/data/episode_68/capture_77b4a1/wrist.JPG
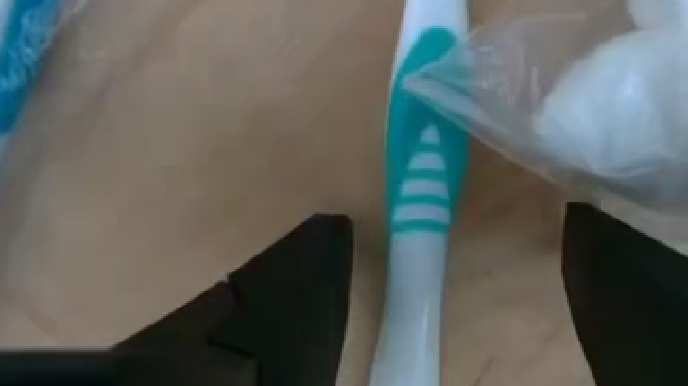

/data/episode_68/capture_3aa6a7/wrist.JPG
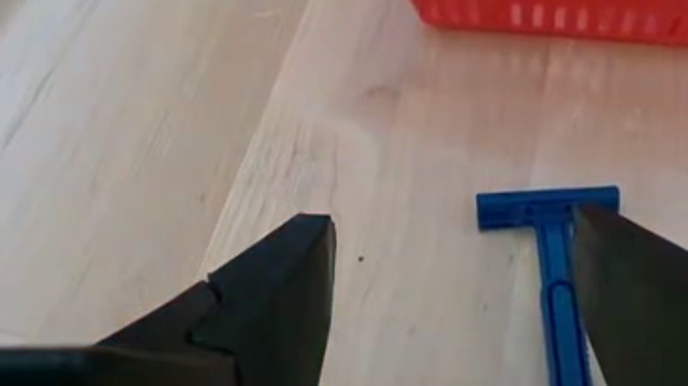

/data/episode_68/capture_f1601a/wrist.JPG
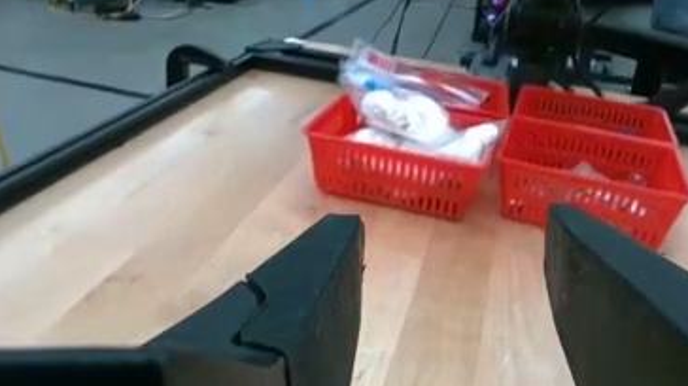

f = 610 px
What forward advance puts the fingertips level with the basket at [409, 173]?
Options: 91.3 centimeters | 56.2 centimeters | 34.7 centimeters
34.7 centimeters

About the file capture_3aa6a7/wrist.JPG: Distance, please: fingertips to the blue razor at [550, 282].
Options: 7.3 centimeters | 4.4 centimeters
7.3 centimeters

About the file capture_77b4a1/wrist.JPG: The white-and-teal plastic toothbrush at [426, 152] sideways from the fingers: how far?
Left 0.5 centimeters

